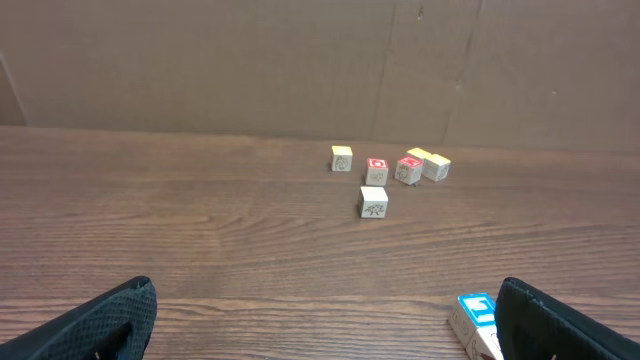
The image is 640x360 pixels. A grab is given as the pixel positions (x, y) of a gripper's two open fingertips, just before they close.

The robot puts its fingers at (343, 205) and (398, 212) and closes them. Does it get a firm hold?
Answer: Yes

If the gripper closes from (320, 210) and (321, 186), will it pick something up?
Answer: No

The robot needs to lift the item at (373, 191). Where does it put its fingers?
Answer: [[350, 208], [390, 209]]

